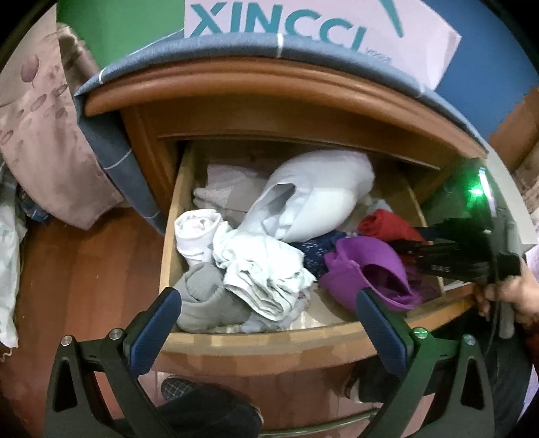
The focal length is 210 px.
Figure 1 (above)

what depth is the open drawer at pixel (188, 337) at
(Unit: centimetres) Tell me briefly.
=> About 16.4 cm.
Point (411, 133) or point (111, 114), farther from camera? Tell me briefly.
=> Point (411, 133) is deeper.
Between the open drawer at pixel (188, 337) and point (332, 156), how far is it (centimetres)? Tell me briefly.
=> Approximately 24.3 cm.
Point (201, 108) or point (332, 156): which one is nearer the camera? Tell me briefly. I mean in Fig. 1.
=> Point (201, 108) is closest.
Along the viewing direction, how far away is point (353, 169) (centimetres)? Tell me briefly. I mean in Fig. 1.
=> Estimated at 22.4 cm.
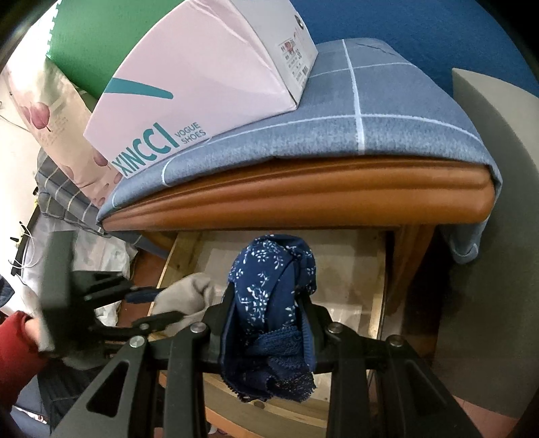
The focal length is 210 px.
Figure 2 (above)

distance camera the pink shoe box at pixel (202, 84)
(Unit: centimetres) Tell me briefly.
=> Approximately 11.9 cm.
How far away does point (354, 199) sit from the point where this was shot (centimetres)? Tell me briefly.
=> 8.6 cm from the camera.
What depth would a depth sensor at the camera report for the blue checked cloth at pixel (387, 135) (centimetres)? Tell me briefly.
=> I'd estimate 6.6 cm.
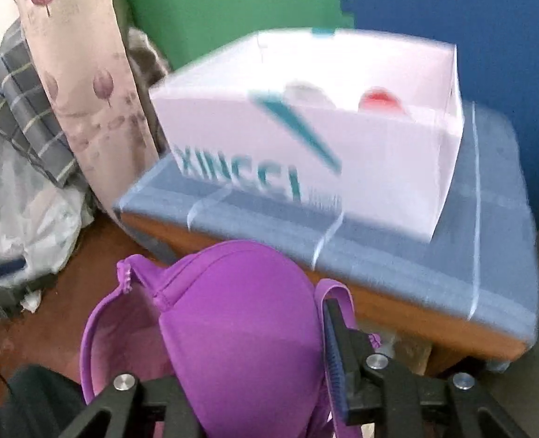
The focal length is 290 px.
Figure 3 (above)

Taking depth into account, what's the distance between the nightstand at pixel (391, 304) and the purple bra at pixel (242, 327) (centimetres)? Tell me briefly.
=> That's roughly 15.6 cm.
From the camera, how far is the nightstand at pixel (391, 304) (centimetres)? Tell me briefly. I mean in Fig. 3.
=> Around 19.8 cm.
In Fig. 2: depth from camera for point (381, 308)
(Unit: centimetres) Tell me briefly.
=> Roughly 17.3 cm from the viewpoint.
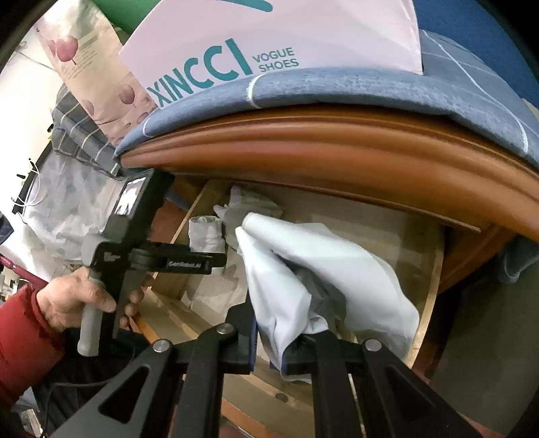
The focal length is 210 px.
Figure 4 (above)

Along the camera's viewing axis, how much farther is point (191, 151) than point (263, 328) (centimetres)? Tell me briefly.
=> It's 5.5 cm deeper.
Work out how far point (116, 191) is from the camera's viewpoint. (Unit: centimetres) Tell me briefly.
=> Roughly 89.2 cm.
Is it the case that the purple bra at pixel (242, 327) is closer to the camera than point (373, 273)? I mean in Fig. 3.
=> Yes
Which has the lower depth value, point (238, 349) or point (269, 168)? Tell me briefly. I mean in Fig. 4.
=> That would be point (238, 349).
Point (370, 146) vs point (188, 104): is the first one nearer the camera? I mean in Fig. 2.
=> Yes
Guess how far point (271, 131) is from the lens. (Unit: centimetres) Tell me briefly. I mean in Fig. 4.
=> 9.4 cm from the camera.
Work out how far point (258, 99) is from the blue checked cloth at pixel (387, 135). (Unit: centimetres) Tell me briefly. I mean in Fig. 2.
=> Somewhere around 9.7 cm.
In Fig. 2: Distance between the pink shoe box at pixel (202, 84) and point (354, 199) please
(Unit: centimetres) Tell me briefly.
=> 13.2 cm or so.
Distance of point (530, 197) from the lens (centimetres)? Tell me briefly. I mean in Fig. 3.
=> That's 40.7 cm.
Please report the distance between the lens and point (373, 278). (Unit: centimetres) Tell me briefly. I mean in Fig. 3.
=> About 19.8 cm.
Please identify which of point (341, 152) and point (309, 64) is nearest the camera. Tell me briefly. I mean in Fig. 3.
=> Looks like point (341, 152).
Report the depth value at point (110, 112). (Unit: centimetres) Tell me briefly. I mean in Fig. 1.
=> Somewhere near 12.8 cm.
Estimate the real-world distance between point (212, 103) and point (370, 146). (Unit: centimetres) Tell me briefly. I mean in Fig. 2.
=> It comes to 12.5 cm.
